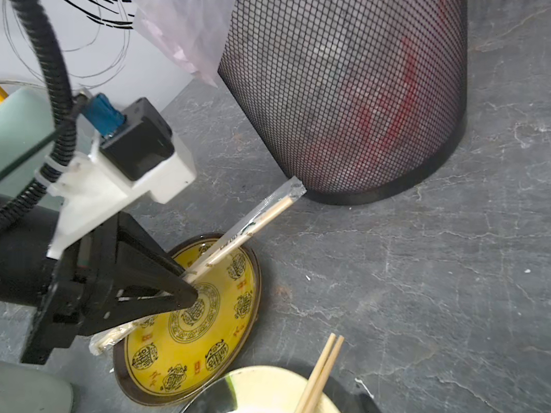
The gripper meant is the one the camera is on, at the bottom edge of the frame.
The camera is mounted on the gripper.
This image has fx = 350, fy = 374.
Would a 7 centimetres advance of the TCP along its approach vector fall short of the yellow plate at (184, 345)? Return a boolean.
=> True
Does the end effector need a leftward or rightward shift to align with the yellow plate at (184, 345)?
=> That's left.
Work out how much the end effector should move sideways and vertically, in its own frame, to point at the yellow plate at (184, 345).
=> It's 8.3 centimetres left and 13.7 centimetres down.
